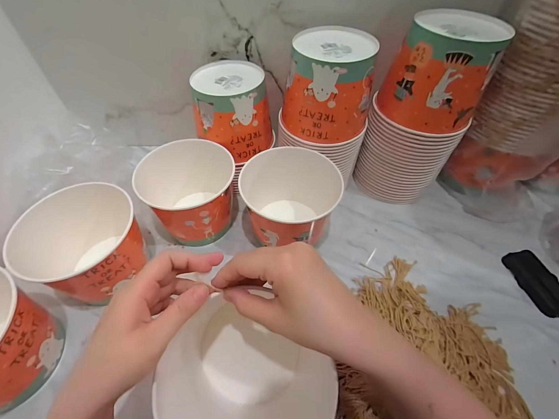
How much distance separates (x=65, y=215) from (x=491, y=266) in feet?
2.40

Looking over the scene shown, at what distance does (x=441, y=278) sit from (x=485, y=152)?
0.24 metres

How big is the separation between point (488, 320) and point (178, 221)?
0.52 metres

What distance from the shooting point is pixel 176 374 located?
1.134ft

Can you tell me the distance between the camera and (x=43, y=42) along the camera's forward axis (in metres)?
0.49

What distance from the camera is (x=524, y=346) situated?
16.80 inches

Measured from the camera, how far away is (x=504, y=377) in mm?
394

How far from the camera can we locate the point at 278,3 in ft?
1.49

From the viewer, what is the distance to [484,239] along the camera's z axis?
539mm

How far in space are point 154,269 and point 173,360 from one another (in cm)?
18.0

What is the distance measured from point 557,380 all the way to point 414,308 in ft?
0.65

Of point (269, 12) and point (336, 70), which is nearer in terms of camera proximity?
point (336, 70)

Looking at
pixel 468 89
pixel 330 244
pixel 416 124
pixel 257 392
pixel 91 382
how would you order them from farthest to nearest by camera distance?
pixel 330 244 → pixel 416 124 → pixel 468 89 → pixel 257 392 → pixel 91 382

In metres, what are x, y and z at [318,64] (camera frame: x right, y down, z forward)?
(0.054, -0.205, 0.382)

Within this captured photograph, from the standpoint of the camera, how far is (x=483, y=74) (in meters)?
0.39

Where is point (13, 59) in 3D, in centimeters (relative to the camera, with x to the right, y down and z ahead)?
(-48.8, -27.6, 46.7)

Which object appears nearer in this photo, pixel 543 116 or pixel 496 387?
pixel 496 387

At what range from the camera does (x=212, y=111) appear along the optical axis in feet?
1.47

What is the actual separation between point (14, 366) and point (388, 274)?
20.92 inches

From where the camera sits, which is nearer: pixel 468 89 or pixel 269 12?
pixel 468 89

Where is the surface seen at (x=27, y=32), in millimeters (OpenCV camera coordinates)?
(-467, -328, 471)

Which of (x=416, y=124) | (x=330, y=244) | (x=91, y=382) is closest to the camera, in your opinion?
(x=91, y=382)

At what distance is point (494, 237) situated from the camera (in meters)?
0.55
